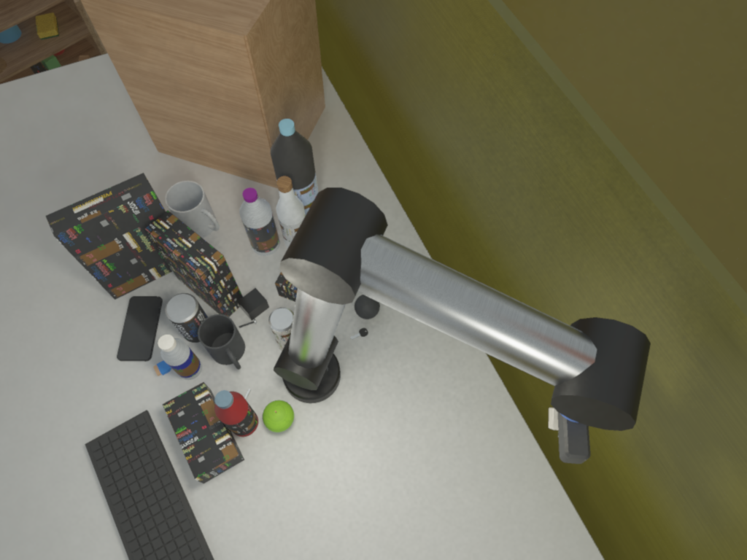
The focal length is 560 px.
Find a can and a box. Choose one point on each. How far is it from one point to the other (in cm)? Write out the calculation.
Can: pixel (186, 315), depth ≈ 112.5 cm
Box: pixel (202, 433), depth ≈ 107.8 cm
Offset across the image ≈ 22.8 cm
Depth offset = 112.5 − 107.8 = 4.7 cm
Distance = √(offset across the image² + depth offset²) = √(22.8² + 4.7²) = 23.3 cm
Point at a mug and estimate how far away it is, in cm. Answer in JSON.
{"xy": [189, 200], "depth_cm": 134.4}
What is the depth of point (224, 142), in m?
1.32
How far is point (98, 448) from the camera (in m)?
1.11
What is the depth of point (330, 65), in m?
1.86
